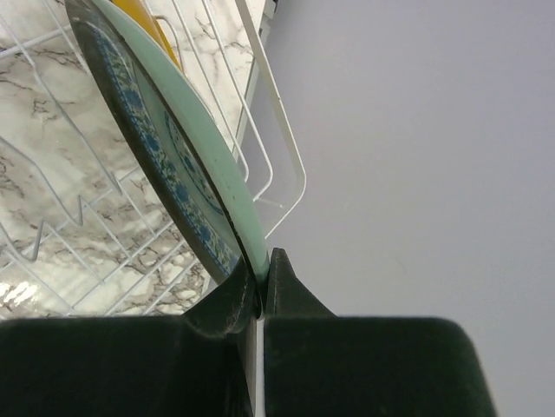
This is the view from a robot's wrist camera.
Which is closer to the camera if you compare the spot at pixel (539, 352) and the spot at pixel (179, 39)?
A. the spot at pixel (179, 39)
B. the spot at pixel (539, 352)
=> B
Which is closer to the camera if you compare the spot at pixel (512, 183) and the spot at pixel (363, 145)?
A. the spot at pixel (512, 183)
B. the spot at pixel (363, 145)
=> A
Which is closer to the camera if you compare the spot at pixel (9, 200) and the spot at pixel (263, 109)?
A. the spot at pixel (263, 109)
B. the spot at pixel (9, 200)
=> B
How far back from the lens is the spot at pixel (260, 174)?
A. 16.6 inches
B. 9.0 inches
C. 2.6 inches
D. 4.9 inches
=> A
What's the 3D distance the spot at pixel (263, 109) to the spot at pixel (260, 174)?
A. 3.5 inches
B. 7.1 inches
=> A
